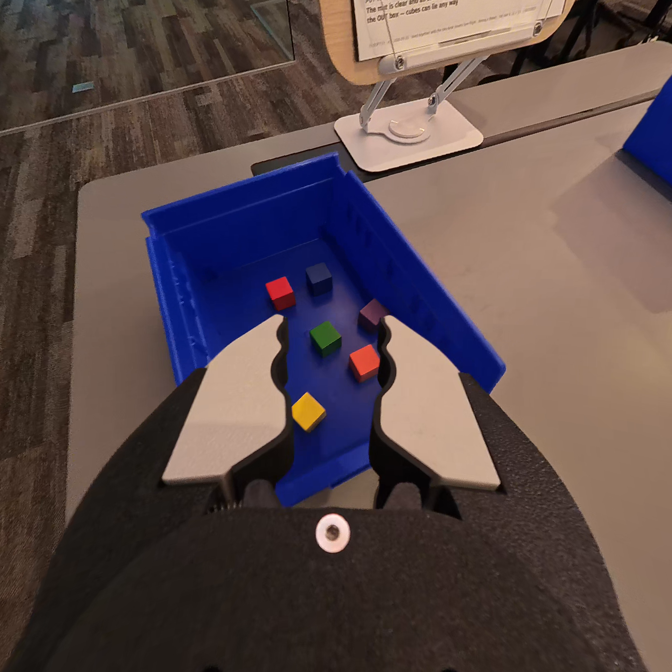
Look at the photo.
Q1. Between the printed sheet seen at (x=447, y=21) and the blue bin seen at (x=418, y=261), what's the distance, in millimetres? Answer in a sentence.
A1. A straight line from the printed sheet seen at (x=447, y=21) to the blue bin seen at (x=418, y=261) would be 309 millimetres long.

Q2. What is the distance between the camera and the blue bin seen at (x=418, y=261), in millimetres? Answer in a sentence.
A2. The estimated depth of the blue bin seen at (x=418, y=261) from the camera is 241 millimetres.

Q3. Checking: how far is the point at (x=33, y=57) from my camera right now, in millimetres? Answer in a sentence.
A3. The camera depth at the point at (x=33, y=57) is 2438 millimetres.

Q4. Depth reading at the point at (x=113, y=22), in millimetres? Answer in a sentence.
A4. The point at (x=113, y=22) appears at a camera distance of 2706 millimetres.

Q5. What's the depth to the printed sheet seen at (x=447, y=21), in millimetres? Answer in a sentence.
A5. The image puts the printed sheet seen at (x=447, y=21) at a depth of 320 millimetres.

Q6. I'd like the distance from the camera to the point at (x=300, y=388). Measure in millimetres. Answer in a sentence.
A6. The depth of the point at (x=300, y=388) is 296 millimetres.

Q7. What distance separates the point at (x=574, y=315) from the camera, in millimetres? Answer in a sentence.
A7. The estimated depth of the point at (x=574, y=315) from the camera is 327 millimetres.

